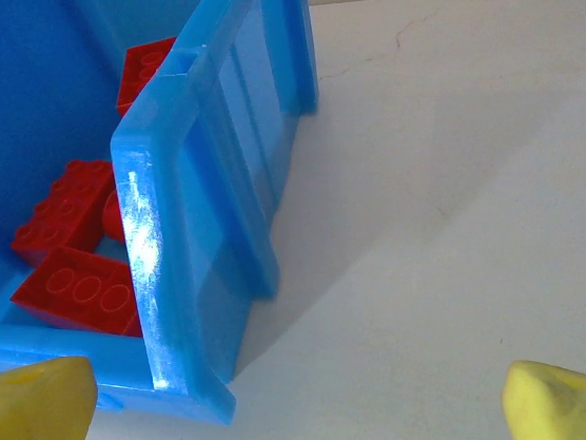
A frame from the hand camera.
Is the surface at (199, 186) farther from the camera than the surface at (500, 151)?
no

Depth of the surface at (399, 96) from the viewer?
10.6in

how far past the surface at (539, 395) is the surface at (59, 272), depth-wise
4.2in

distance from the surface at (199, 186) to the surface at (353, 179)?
4.6in

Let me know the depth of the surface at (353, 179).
8.9in

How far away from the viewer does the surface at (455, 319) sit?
6.5in

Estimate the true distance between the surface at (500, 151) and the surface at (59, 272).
9.0in

